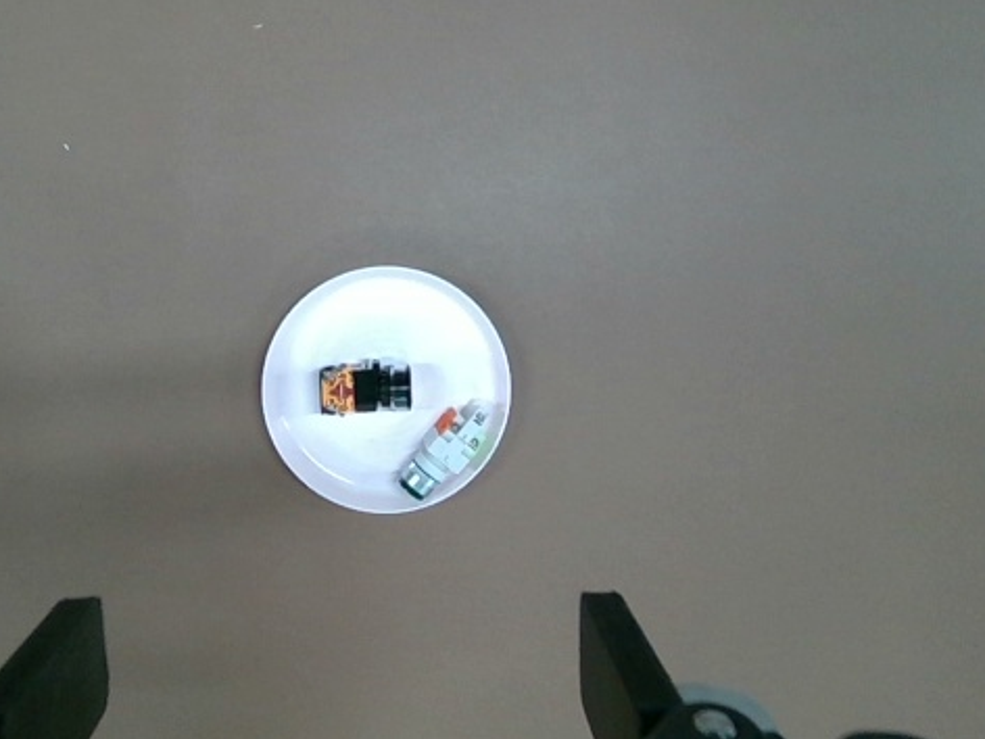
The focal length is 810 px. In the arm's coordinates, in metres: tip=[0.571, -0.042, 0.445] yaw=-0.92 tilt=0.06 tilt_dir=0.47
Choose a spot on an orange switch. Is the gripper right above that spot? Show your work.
Orange switch: at (366, 387)
Going straight down, the gripper lands at: (368, 365)
Error right in the picture ≈ -0.002 m
Error up in the picture ≈ -0.014 m
Picture right, in the arm's axes = (cos(yaw), sin(yaw)) = (cos(-0.92), sin(-0.92)) = (0.606, -0.796)
Picture up, in the arm's axes = (-sin(yaw), cos(yaw)) = (0.796, 0.606)
Move = error right × picture right + error up × picture up = -0.002 × (0.606, -0.796) + (-0.014) × (0.796, 0.606) = (-0.012, -0.007) m
New position = tip + move = (0.571, -0.042) + (-0.012, -0.007) = (0.559, -0.049) m
Length of the move = √((-0.012)² + (-0.007)²) = 0.014 m
Lined up (within 0.02 m)? 0.014 < 0.02, so yes
